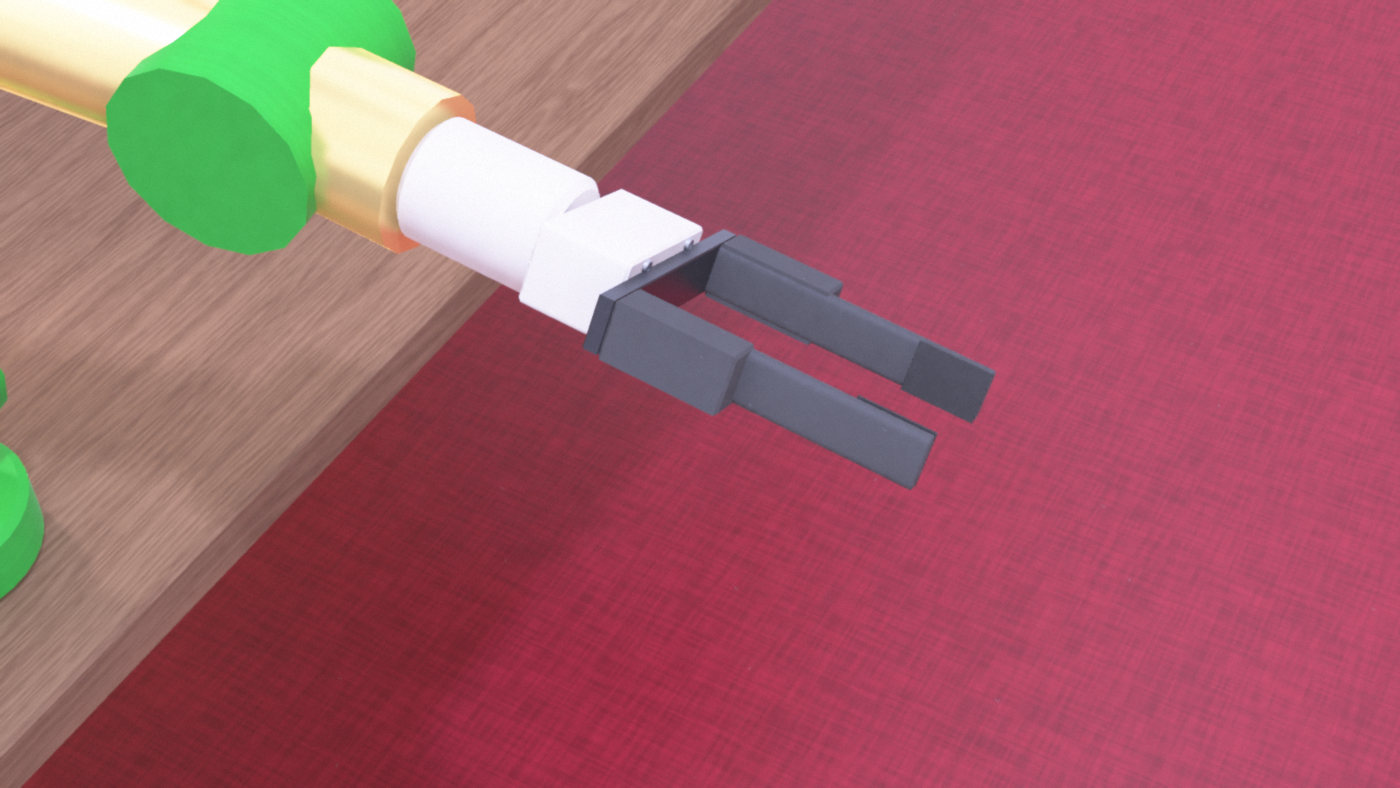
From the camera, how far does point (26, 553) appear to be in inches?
33.93

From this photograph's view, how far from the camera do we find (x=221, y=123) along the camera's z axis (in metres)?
0.617

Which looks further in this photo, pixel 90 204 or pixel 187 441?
pixel 90 204

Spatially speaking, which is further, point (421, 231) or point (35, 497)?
point (35, 497)

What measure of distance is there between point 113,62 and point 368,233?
0.334ft

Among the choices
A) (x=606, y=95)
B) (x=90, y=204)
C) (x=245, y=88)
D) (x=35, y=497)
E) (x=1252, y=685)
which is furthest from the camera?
(x=1252, y=685)

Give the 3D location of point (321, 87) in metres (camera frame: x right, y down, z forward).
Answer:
(-0.128, -0.104, 0.626)

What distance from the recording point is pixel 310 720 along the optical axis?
5.335 feet

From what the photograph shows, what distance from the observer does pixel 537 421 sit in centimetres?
188.4

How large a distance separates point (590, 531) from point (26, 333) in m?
0.847

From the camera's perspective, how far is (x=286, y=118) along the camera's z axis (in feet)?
2.018

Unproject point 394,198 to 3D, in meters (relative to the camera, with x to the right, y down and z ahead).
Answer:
(-0.103, -0.066, 0.628)

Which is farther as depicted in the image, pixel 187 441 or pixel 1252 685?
pixel 1252 685

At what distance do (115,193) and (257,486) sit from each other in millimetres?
260

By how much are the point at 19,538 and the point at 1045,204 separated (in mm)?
1481

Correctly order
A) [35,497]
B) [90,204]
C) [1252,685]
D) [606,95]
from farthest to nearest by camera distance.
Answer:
[1252,685]
[606,95]
[90,204]
[35,497]

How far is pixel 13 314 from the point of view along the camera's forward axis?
0.998 meters

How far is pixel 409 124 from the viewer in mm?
618

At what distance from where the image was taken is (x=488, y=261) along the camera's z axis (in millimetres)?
621

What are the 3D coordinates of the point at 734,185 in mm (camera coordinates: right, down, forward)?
(40, -242, 2152)

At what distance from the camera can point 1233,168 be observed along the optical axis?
216.6cm

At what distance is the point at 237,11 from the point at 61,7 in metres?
0.057

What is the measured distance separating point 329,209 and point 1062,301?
57.65 inches
